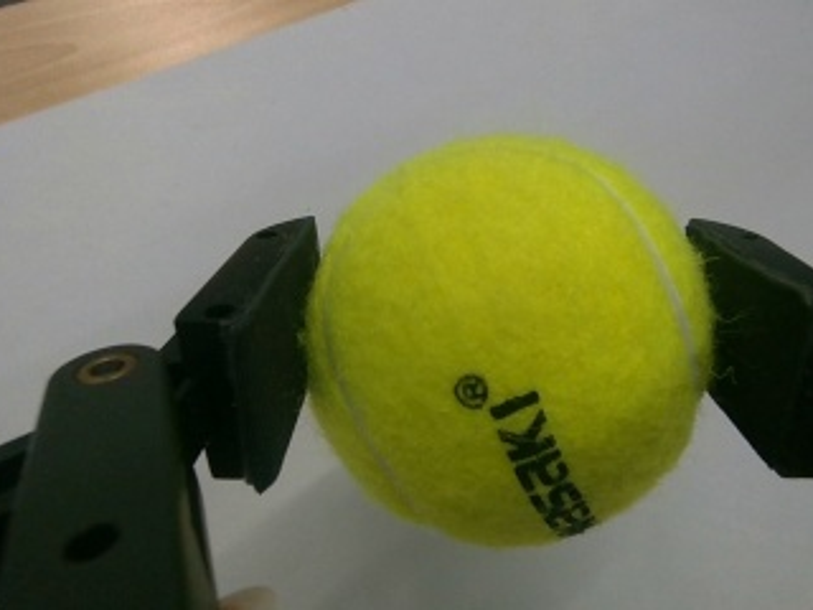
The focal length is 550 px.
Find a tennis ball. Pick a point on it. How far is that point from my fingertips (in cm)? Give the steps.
Where the fingertips would meet: pixel (488, 281), depth ≈ 10.8 cm
Tennis ball: pixel (506, 339), depth ≈ 7.6 cm
Forward = object depth - fingertip depth = 7.6 - 10.8 = -3.2 cm
Right of the fingertips ≈ 0.1 cm
Down from the fingertips ≈ 0.9 cm
Distance = √(forward² + right² + down²) = √((-3.2)² + 0.1² + 0.9²) = 3.3 cm
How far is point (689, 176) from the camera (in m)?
0.230
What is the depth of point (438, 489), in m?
0.084
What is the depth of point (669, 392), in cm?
8.2
